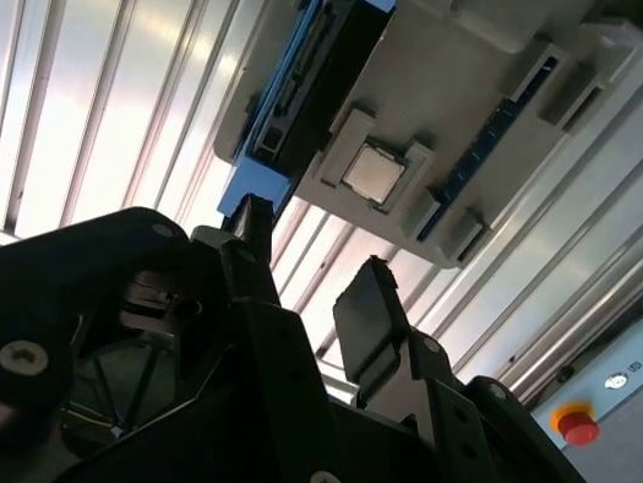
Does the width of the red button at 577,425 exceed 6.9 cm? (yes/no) no
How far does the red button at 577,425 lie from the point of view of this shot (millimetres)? about 398 mm
